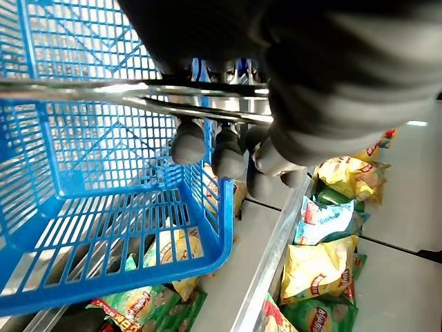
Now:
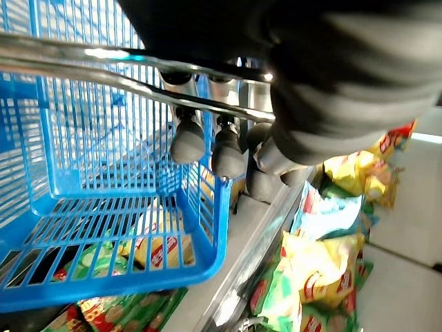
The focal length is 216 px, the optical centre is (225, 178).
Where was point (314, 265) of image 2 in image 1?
[317, 269]
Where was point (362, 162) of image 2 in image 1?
[352, 168]
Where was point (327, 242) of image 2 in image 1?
[326, 245]
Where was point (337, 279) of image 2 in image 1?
[337, 278]
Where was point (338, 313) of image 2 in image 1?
[340, 302]
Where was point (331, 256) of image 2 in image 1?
[331, 259]
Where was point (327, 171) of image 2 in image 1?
[321, 177]
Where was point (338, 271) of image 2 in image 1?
[338, 271]
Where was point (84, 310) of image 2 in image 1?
[124, 328]
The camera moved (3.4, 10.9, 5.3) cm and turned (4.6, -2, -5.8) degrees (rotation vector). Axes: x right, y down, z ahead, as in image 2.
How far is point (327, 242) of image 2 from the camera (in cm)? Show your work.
Same point in image 1: (326, 245)
Lens distortion: small
Without the rotation = (326, 245) rotated by (-4.6, 2, 5.8) degrees = (330, 277)
Disparity in y = 277 - 242 = 35 px
Pixels from centre = 277 - 178 = 99 px
Depth = (focal length * move down - pixels from centre * move ahead) / disparity = (216 * 10.9 - 99 * 5.3) / 35 = (2354.4 - 524.7) / 35 = 1829.7 / 35 = 52.3 cm
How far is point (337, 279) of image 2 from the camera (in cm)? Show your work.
Same point in image 1: (337, 278)
Lens distortion: small
Without the rotation = (337, 278) rotated by (-4.6, 2, 5.8) degrees = (340, 314)
Disparity in y = 314 - 279 = 35 px
Pixels from centre = 314 - 178 = 136 px
Depth = (focal length * move down - pixels from centre * move ahead) / disparity = (216 * 10.9 - 136 * 5.3) / 35 = (2354.4 - 720.8) / 35 = 1633.6 / 35 = 46.7 cm
